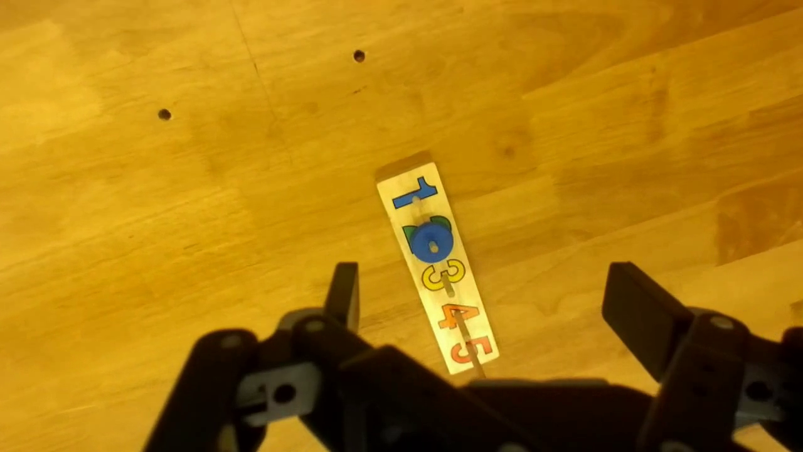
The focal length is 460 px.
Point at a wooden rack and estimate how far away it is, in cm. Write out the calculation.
Location: (438, 265)
Endpoints: (411, 273), (466, 254)
Size in pixels = sqrt((466 - 411)^2 + (273 - 254)^2) = 58 px
True size: about 5.4 cm
Depth = focal length * true size / size in pixels = 460 * 5.4 / 58 = 42.8 cm
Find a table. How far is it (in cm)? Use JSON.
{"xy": [152, 226], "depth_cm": 39.3}
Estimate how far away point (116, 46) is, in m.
0.345
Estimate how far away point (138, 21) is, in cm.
34.1
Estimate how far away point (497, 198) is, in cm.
41.9
